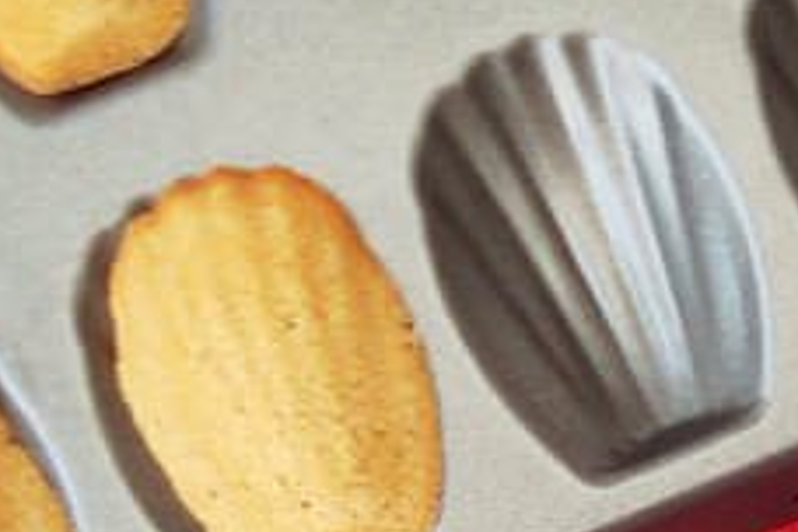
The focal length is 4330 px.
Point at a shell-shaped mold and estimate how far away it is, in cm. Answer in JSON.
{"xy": [596, 250], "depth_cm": 77.9}
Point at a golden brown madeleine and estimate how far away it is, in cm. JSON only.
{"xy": [278, 376], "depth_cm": 74.7}
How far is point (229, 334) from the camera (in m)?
0.743
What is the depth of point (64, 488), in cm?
74.2
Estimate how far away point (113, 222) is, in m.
0.743
